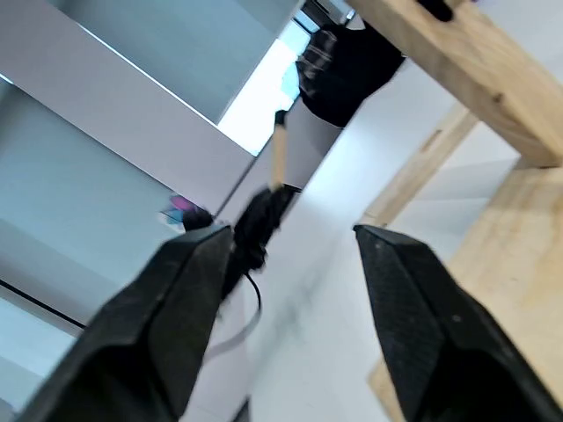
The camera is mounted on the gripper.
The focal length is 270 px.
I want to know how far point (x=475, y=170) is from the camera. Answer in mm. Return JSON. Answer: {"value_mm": 241}
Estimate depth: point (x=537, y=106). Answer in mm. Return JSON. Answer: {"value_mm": 142}
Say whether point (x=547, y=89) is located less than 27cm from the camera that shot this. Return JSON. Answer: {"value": true}
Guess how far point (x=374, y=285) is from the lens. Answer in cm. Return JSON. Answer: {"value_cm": 8.6}
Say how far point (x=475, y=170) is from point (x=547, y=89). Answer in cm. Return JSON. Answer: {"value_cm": 10.6}
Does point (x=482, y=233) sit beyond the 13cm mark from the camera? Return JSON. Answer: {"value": true}
